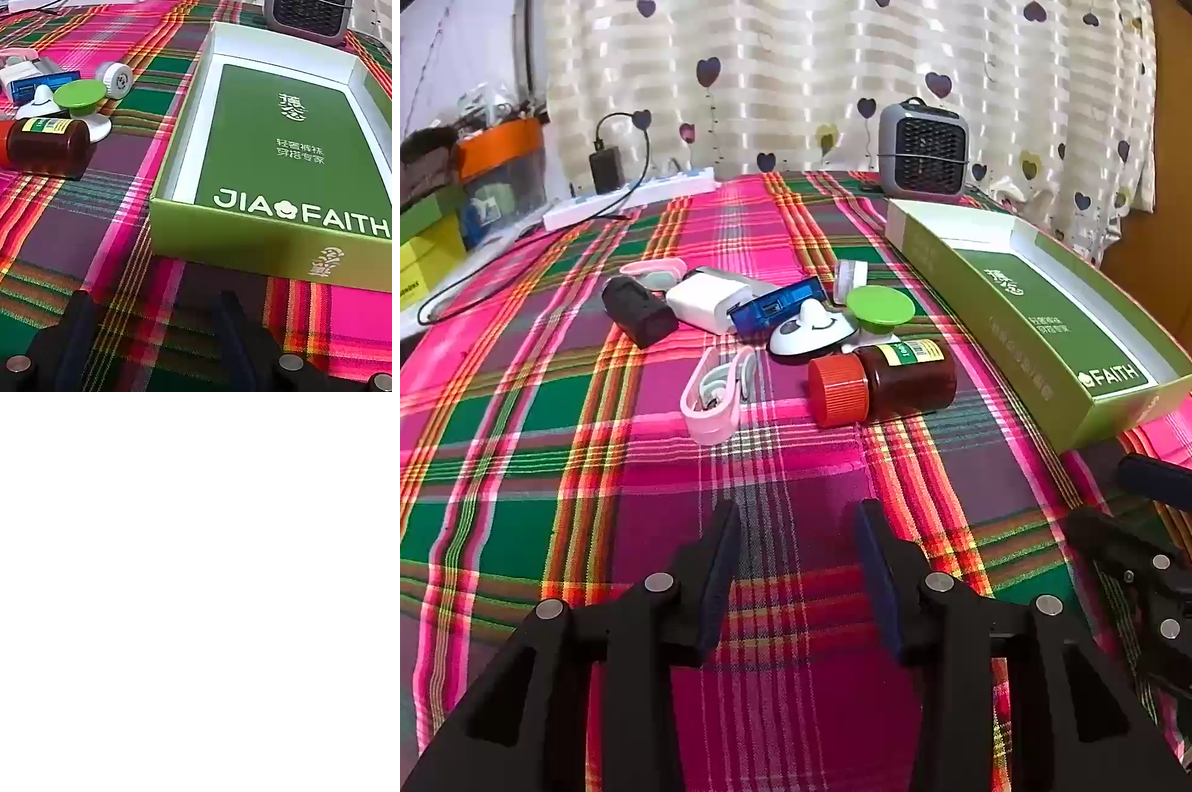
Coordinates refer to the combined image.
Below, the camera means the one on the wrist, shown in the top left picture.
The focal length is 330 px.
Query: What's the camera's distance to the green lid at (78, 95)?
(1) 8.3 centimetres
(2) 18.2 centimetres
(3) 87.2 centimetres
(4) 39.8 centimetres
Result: (2)
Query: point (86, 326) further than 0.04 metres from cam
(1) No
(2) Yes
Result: (2)
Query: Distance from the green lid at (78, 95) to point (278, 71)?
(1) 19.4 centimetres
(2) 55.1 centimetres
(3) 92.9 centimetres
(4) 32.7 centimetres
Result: (1)
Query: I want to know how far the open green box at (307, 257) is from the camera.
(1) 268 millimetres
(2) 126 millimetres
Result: (2)
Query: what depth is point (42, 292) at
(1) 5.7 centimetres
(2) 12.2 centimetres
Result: (2)
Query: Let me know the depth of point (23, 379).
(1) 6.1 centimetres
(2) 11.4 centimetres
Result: (1)
